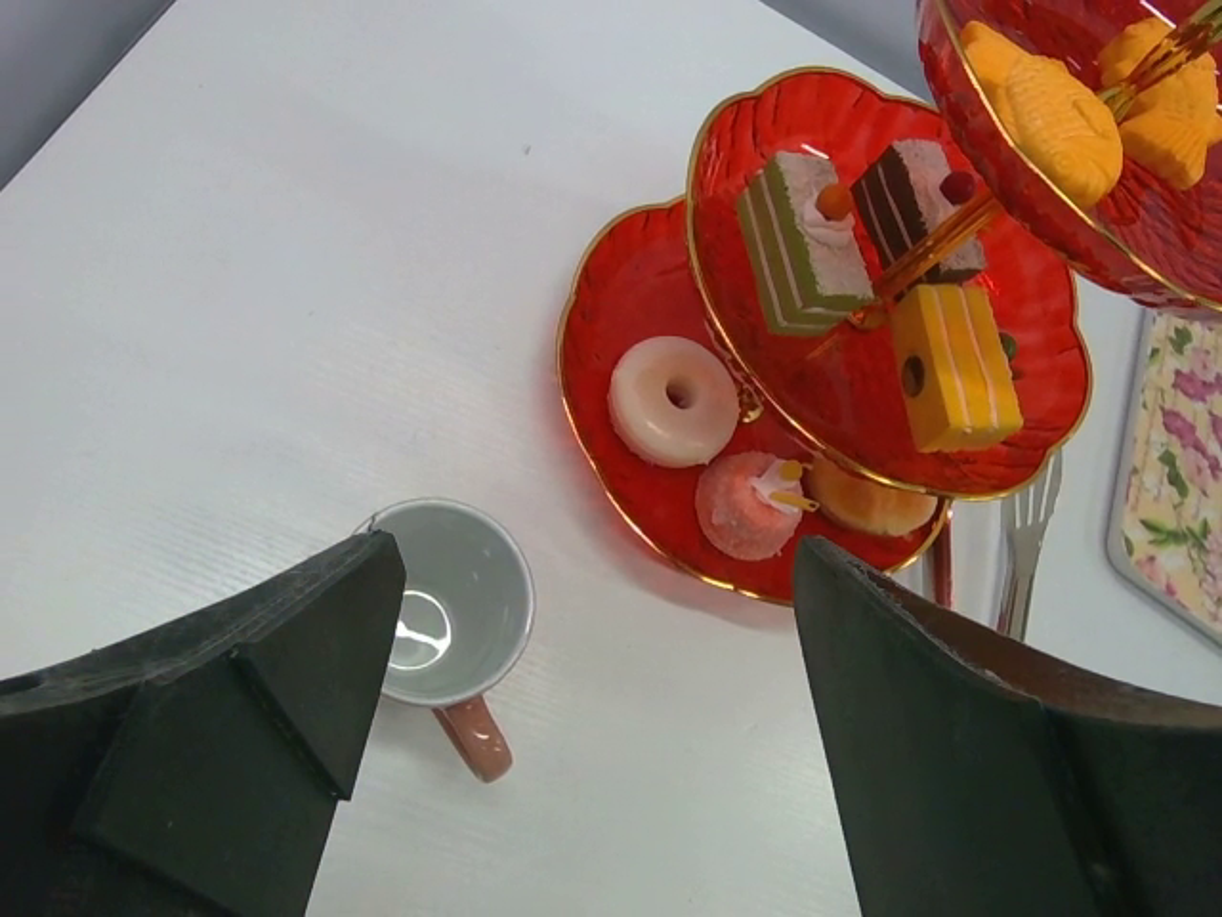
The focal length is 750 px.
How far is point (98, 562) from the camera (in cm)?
29.3
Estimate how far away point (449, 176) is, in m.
0.410
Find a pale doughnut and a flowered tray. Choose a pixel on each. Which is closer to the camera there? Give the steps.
Pale doughnut: pixel (673, 396), depth ≈ 38.7 cm
Flowered tray: pixel (1165, 539), depth ≈ 51.0 cm
Comparison: 38.7 < 51.0
Answer: pale doughnut
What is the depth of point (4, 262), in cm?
31.7
